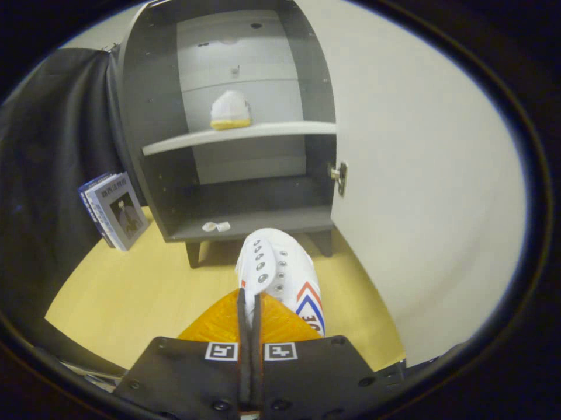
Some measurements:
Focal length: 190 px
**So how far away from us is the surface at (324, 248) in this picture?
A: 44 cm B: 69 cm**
A

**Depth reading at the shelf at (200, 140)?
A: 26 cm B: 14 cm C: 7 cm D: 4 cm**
A

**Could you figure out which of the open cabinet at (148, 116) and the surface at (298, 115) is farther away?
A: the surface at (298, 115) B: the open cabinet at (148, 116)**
A

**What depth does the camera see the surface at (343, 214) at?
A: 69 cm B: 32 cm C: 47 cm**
B

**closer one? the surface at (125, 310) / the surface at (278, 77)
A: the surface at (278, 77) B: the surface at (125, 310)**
B

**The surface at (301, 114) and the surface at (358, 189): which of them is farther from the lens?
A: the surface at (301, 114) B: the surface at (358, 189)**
A

